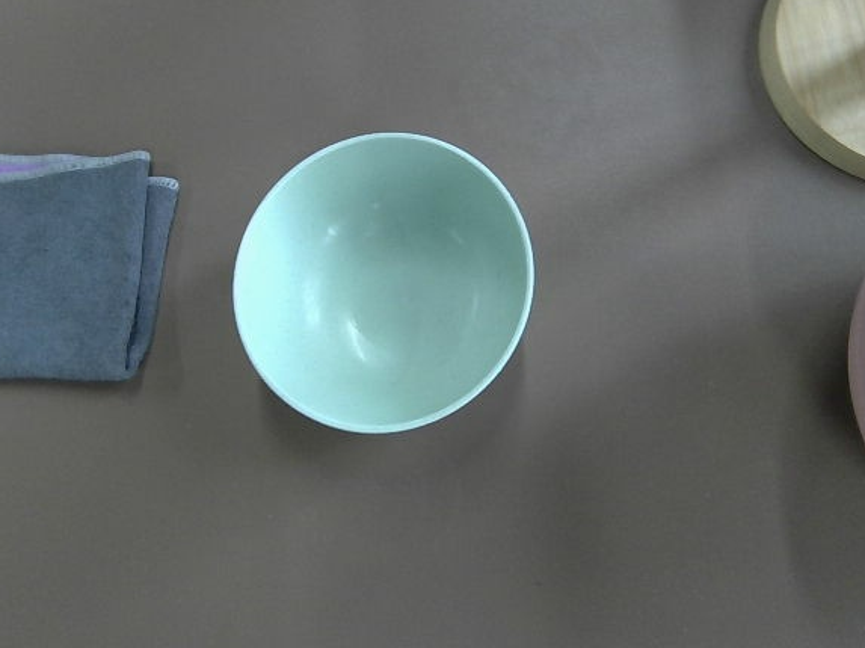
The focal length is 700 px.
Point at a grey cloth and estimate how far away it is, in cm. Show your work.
Position in the image: (50, 266)
Edges: (65, 154), (65, 379)
Apparent size = 379 - 154 = 225 px
Actual size ≈ 12.9 cm
Distance from the camera = focal length × actual size / apparent size = 700 × 12.9 / 225 = 40.1 cm
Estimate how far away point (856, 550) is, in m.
0.306
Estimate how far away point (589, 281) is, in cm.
34.9
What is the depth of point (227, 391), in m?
0.365
